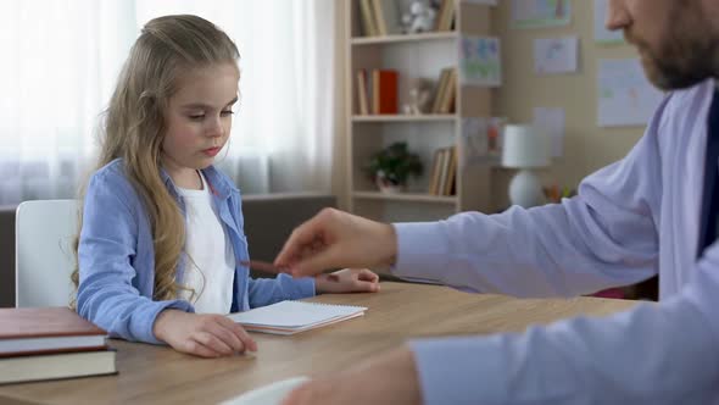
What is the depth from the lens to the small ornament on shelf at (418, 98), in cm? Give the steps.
Edges: (417, 77), (417, 114)
True size across the view ≈ 21.6 cm
Size in pixels = 114 - 77 = 37 px
Focal length ≈ 900 px
Depth = focal length × true size / size in pixels = 900 × 21.6 / 37 = 525.4 cm
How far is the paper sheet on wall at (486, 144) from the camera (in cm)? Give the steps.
Edges: (483, 117), (483, 164)
True size across the view ≈ 26.5 cm
Size in pixels = 164 - 117 = 47 px
Depth = focal length × true size / size in pixels = 900 × 26.5 / 47 = 507.4 cm
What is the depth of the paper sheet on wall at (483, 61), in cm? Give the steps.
Edges: (480, 35), (480, 86)
True size across the view ≈ 28.1 cm
Size in pixels = 86 - 35 = 51 px
Depth = focal length × true size / size in pixels = 900 × 28.1 / 51 = 495.9 cm
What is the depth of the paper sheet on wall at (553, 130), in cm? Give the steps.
Edges: (553, 107), (552, 157)
True size across the view ≈ 28.3 cm
Size in pixels = √((553 - 552)² + (157 - 107)²) = 50 px
Depth = focal length × true size / size in pixels = 900 × 28.3 / 50 = 509.4 cm
